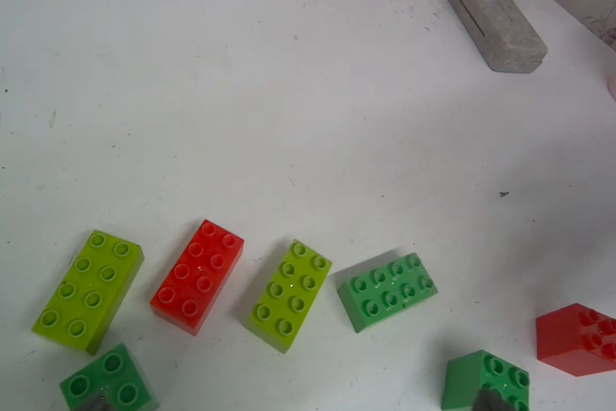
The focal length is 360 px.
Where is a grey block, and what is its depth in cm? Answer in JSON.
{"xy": [511, 46], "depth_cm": 42.8}
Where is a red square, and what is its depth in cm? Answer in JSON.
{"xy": [579, 335], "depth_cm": 24.6}
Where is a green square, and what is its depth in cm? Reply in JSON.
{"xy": [475, 373], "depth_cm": 22.2}
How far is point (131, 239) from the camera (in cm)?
25.5
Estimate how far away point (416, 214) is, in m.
0.315
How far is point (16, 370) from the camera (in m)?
0.204
